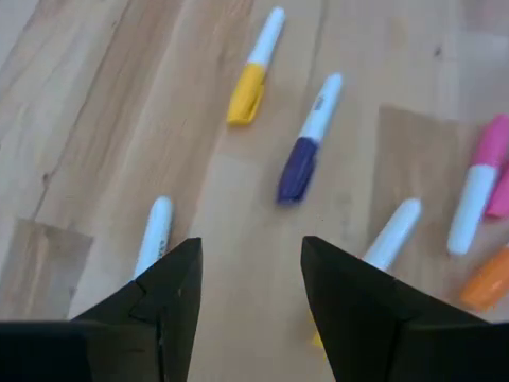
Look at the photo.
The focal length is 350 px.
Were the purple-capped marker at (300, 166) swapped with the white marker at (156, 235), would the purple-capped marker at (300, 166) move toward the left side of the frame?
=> Yes.
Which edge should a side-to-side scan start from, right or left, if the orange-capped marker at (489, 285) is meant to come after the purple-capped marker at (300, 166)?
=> Left.
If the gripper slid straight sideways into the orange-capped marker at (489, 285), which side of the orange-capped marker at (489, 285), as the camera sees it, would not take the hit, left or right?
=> Right.
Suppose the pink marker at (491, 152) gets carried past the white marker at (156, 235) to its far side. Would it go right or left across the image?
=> Left.
